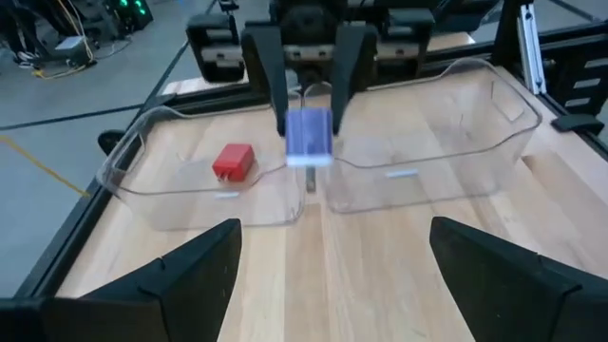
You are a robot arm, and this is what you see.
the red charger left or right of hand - left
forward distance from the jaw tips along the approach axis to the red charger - 0.351 m
